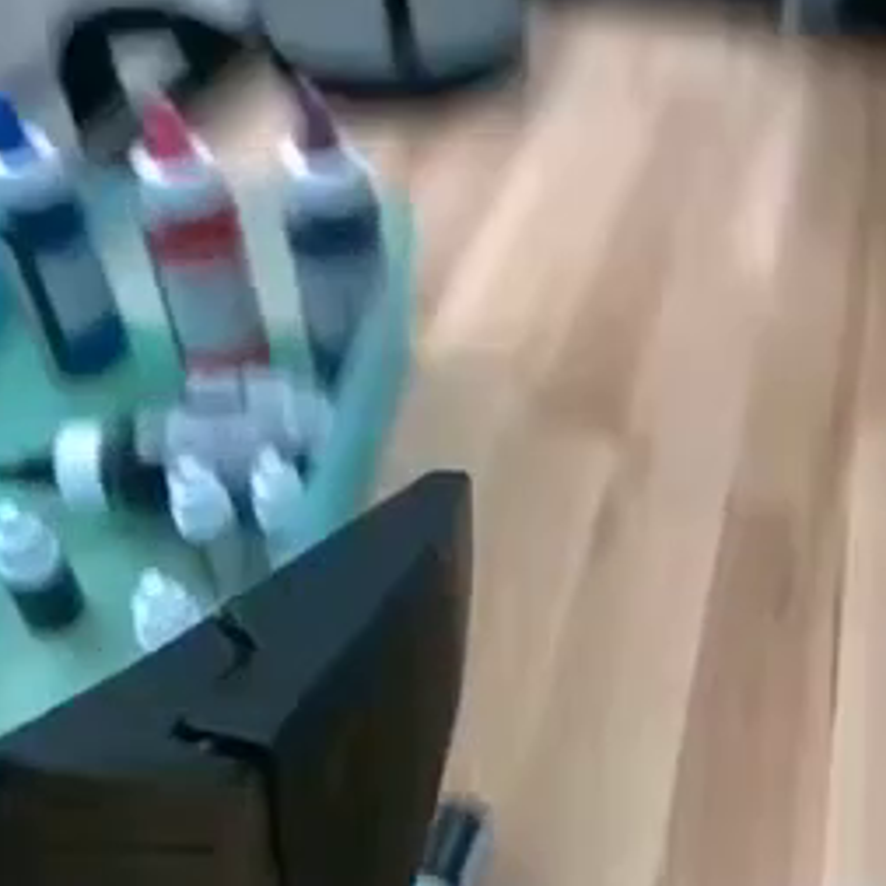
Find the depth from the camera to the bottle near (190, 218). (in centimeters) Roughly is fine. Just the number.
41
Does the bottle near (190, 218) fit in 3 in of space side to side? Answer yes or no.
yes
